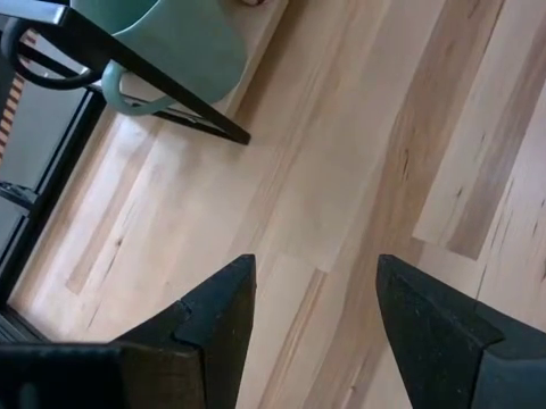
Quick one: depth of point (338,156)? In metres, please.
About 0.293 m.
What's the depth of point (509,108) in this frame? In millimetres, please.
Looks like 250 mm.
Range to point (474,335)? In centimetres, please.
Roughly 6.0 cm.
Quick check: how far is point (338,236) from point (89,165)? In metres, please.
Estimated: 0.289 m.
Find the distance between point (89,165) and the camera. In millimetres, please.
The depth is 407 mm.
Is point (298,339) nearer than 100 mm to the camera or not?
No.
